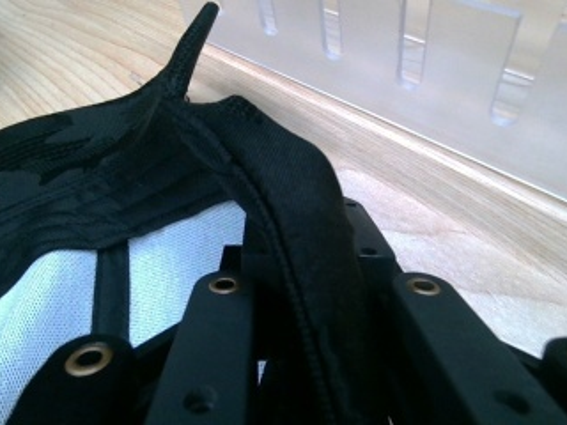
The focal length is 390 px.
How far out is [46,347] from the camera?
122 millimetres

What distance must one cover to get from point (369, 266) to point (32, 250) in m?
0.145

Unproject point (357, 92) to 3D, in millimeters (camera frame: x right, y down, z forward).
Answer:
(35, -57, 184)

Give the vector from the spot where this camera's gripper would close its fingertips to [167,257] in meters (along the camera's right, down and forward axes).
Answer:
(-0.052, 0.012, 0.041)

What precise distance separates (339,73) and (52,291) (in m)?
0.154

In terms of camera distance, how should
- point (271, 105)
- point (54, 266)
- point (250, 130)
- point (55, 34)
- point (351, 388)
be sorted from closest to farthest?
point (351, 388) → point (250, 130) → point (54, 266) → point (271, 105) → point (55, 34)

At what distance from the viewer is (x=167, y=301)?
13.6cm

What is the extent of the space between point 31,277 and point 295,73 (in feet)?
0.509

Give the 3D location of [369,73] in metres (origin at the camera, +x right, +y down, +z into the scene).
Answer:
(0.038, -0.061, 0.171)

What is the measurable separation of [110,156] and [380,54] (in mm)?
132

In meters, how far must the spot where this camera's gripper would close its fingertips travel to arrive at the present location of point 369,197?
0.064

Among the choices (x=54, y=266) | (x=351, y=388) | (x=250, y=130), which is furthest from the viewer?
(x=54, y=266)

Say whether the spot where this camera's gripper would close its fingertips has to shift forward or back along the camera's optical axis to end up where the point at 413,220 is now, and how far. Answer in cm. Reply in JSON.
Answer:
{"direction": "forward", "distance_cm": 4.6}

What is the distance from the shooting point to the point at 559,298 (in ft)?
0.451

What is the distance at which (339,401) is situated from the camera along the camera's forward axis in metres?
0.061

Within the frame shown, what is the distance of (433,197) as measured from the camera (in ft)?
0.537

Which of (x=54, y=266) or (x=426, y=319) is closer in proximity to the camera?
(x=426, y=319)

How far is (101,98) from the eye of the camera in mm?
225

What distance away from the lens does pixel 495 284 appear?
142 mm

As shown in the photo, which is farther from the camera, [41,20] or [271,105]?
[41,20]

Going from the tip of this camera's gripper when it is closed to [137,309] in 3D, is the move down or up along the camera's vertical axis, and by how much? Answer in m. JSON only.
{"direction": "down", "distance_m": 0.028}

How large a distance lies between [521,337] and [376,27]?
125 millimetres

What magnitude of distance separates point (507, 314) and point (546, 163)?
0.193 ft

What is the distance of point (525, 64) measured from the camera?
0.415ft

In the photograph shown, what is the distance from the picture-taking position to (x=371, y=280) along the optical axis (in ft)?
0.271

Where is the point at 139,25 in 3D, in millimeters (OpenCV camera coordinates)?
(-100, -130, 263)

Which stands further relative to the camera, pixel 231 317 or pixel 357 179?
pixel 357 179
